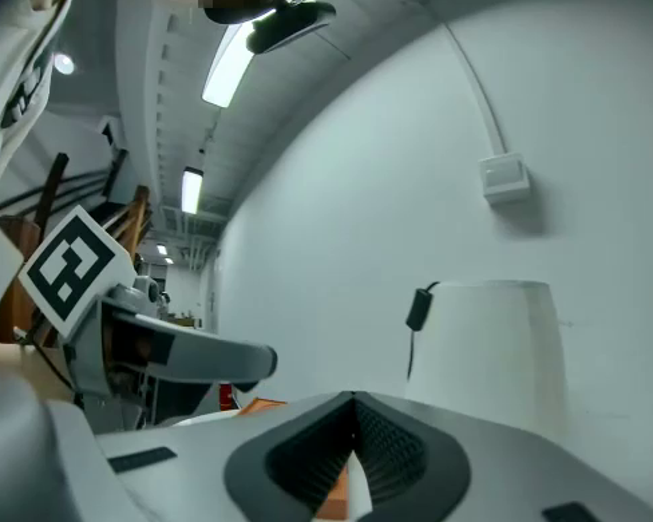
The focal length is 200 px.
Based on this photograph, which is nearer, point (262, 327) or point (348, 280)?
point (348, 280)

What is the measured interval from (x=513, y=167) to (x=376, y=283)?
0.393m

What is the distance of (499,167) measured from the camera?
0.273 meters

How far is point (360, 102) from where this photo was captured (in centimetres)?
76.4

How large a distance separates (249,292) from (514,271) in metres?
1.482

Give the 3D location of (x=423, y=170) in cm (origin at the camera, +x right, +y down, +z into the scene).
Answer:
(23.5, -23.3, 45.7)

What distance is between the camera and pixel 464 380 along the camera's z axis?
0.131 meters

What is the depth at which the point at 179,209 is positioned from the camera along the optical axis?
2.848 meters

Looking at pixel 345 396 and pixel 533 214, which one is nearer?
pixel 345 396

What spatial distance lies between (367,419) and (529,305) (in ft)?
0.546

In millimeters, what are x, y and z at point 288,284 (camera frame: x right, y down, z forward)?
(-179, 107, 939)

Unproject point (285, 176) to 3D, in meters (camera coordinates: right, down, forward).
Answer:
(-0.263, -0.540, 1.261)

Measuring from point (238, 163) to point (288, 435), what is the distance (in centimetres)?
259.4

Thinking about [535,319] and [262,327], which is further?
[262,327]

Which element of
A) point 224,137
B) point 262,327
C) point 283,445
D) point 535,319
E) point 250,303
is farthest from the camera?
point 224,137

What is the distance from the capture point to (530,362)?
0.102 m

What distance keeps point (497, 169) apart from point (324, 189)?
643 mm

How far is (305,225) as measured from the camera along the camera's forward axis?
35.46 inches

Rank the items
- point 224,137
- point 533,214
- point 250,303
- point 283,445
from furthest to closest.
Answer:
point 224,137
point 250,303
point 533,214
point 283,445

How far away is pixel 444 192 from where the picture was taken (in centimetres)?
40.1

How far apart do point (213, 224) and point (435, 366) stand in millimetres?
3961

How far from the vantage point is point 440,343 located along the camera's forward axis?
17.2 cm

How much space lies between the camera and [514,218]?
0.898ft
